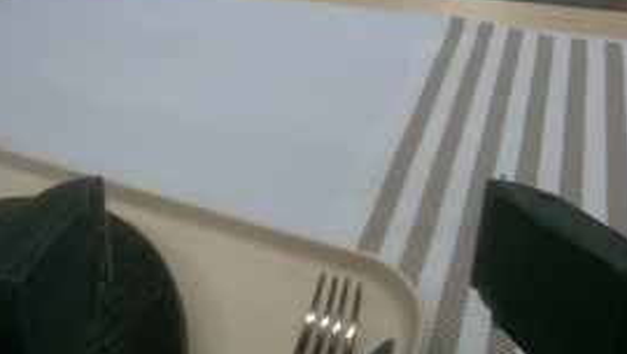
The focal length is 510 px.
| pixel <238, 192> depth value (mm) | 301 |
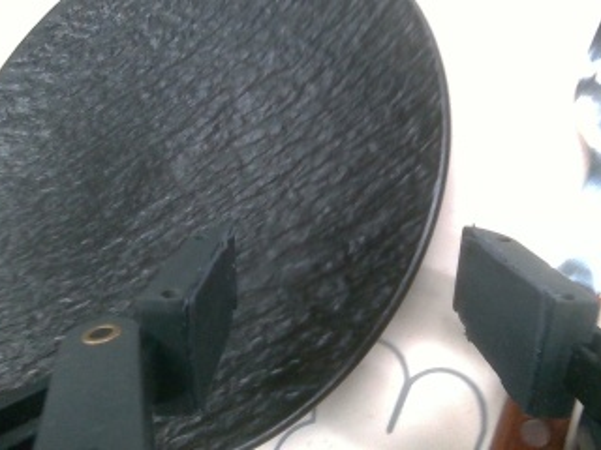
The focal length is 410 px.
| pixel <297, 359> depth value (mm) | 128 |
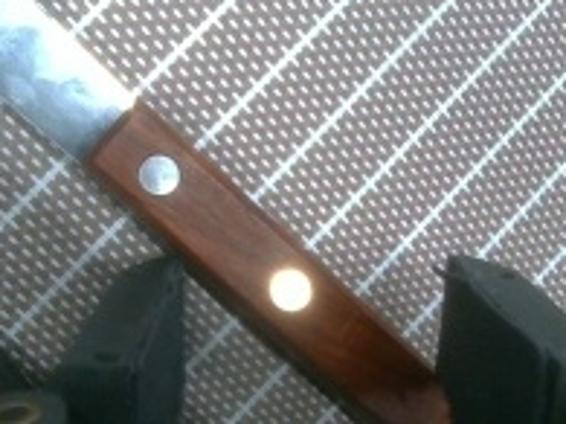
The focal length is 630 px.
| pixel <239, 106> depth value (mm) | 107 |
